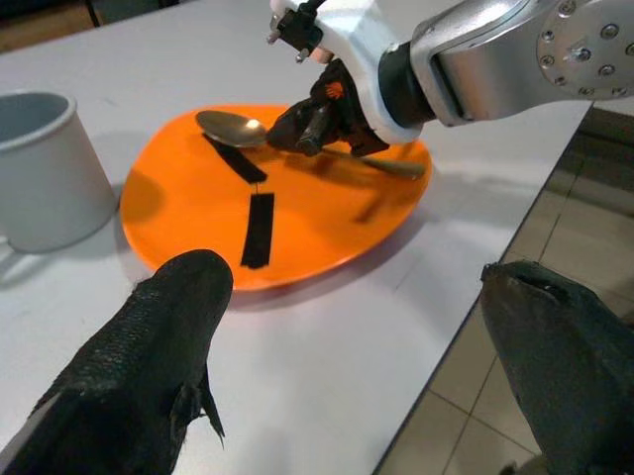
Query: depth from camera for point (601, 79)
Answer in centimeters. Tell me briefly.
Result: Maybe 17 cm.
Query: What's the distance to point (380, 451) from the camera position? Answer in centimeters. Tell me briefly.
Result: Its depth is about 18 cm.
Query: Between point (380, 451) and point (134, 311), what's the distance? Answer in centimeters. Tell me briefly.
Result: That's roughly 15 cm.
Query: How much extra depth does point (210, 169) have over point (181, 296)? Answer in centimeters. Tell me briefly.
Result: by 25 cm
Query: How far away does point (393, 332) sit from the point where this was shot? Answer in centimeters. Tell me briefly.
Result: Close to 22 cm.
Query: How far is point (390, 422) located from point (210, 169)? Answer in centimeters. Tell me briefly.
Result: ~23 cm
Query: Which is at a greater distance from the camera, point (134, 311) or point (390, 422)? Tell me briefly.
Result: It would be point (390, 422).
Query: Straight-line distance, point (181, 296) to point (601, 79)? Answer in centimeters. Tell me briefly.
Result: It's about 18 cm.
